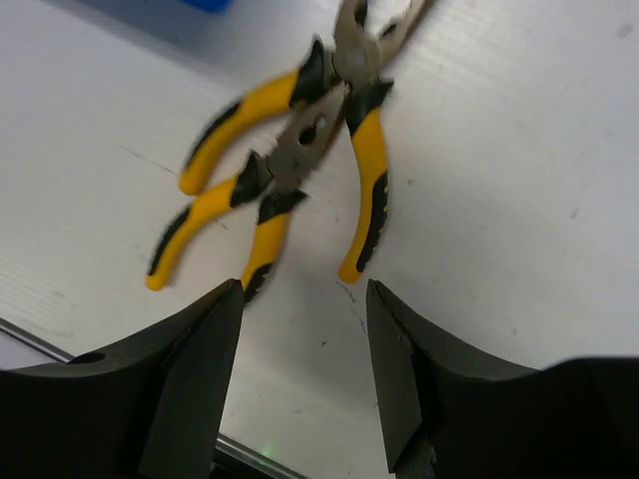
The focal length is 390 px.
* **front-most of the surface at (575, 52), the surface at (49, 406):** surface at (49, 406)
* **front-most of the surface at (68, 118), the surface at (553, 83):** surface at (553, 83)
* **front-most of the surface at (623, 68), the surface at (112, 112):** surface at (623, 68)
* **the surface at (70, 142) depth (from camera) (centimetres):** 20.7
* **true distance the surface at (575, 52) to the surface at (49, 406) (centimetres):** 19.6
